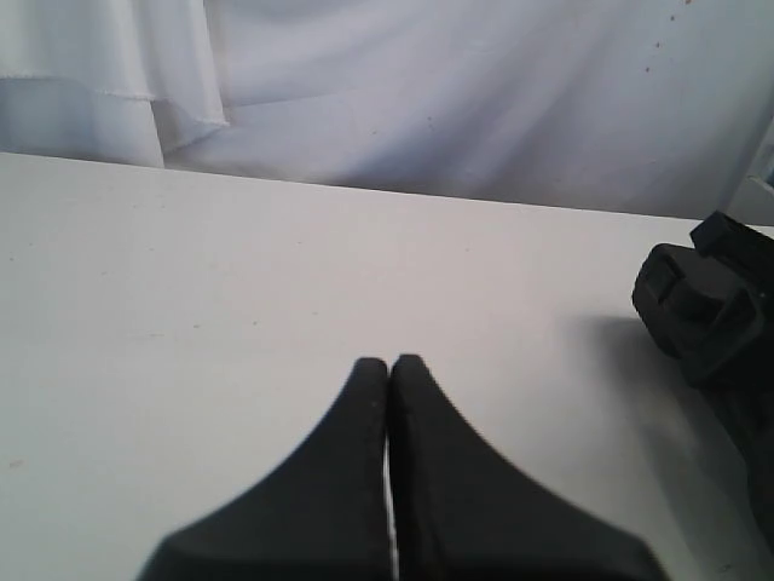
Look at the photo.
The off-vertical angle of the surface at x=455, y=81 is 0 degrees.
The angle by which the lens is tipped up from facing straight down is 58 degrees.
